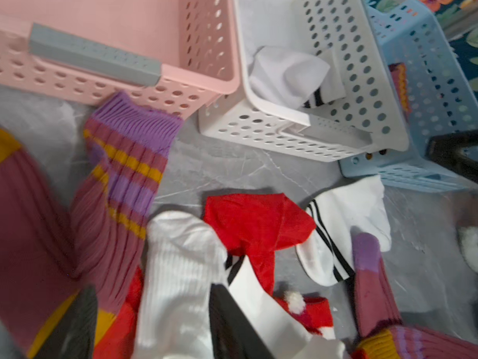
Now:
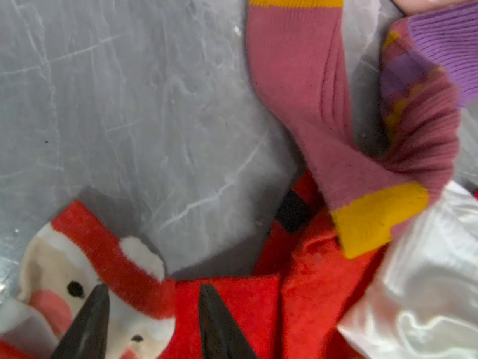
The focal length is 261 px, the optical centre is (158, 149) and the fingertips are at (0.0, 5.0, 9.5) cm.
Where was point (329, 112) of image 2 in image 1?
[47, 234]
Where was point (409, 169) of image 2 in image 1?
[77, 275]
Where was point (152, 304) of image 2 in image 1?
out of view
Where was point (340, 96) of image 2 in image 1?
[51, 213]
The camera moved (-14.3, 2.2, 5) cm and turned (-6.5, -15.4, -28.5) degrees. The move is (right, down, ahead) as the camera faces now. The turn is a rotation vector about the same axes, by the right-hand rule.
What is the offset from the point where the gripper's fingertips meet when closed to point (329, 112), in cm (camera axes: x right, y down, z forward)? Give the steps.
Match in image 1: (47, 234)
Lens distortion: small
Corrected for the turn = (47, 234) rotated by (6.5, 15.4, 28.5) degrees = (105, 157)
Parallax in x = 105 - 329 = -224 px
Pixels from centre = 105 - 158 = -53 px
Depth = (focal length * move right - pixels from centre * move ahead) / parallax = (261 * (-14.3) - (-53) * 5) / (-224) = (-3732.3 - (-265)) / (-224) = -3467.3 / (-224) = 15.5 cm
Right of the camera = (x - centre x) * depth / focal length = (329 - 158) * 15.5 / 261 = 10.2 cm
Down from the camera = (y - centre y) * depth / focal length = (112 - 149) * 15.5 / 261 = -2.2 cm
Offset = (right, down, depth) - fingertips = (10.2, -2.2, 15.5) - (0.0, 5.0, 9.5) = (10.2, -7.2, 6.0) cm
Between the fingers? no
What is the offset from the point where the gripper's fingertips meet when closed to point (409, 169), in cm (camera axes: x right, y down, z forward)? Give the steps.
Match in image 1: (77, 275)
Lens distortion: small
Corrected for the turn = (77, 275) rotated by (6.5, 15.4, 28.5) degrees = (111, 203)
Parallax in x = 111 - 409 = -298 px
Pixels from centre = 111 - 158 = -47 px
Depth = (focal length * move right - pixels from centre * move ahead) / parallax = (261 * (-14.3) - (-47) * 5) / (-298) = (-3732.3 - (-235)) / (-298) = -3497.3 / (-298) = 11.7 cm
Right of the camera = (x - centre x) * depth / focal length = (409 - 158) * 11.7 / 261 = 11.3 cm
Down from the camera = (y - centre y) * depth / focal length = (169 - 149) * 11.7 / 261 = 0.9 cm
Offset = (right, down, depth) - fingertips = (11.3, 0.9, 11.7) - (0.0, 5.0, 9.5) = (11.3, -4.1, 2.2) cm
Between the fingers? no
